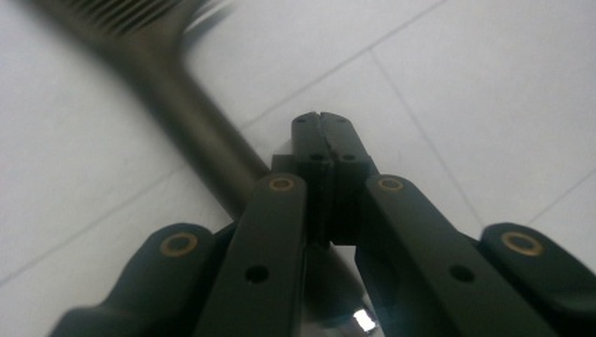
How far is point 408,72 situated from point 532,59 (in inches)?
2.14

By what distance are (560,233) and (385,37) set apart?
106mm

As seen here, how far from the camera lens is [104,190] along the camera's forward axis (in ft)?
0.328

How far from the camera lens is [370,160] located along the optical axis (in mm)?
84

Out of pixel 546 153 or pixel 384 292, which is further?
pixel 546 153

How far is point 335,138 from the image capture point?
0.092 metres

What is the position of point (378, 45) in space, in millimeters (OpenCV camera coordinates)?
(30, -46, 114)

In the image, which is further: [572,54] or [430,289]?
[572,54]

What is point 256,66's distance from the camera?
0.108 metres

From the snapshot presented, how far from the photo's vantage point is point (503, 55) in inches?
4.78

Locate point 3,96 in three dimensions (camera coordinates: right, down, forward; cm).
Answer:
(-9.4, -2.3, 9.7)

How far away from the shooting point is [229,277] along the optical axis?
0.175 feet

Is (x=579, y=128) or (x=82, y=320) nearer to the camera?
(x=82, y=320)

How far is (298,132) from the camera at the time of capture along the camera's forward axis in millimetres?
94

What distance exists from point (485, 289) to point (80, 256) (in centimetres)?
11.3

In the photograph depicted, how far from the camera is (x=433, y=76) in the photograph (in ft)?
0.384

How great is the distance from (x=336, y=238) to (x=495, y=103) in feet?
0.283

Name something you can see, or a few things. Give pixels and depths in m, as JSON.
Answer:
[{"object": "dark slotted utensil", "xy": [190, 120], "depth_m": 0.098}]
